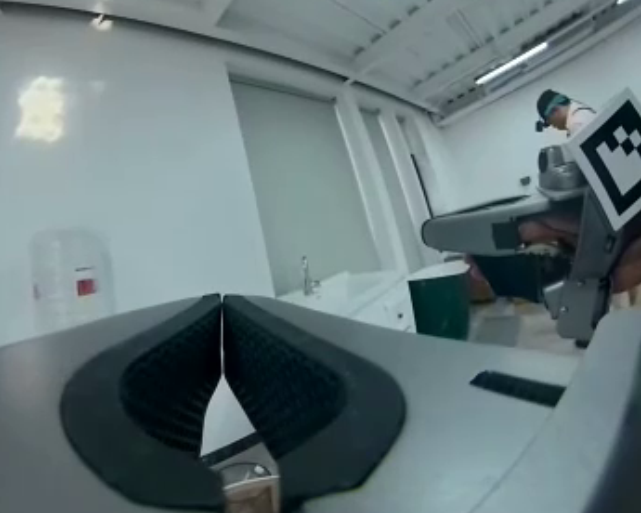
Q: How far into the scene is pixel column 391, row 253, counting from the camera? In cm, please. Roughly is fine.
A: 317 centimeters
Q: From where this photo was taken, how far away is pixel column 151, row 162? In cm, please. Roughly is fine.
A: 127 centimeters
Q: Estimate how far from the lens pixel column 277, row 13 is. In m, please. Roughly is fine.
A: 1.75 meters
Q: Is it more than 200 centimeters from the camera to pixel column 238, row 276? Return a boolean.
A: false
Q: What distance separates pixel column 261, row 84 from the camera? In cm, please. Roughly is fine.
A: 222 centimeters
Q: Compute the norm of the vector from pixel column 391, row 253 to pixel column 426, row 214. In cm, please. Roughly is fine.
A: 124 centimeters
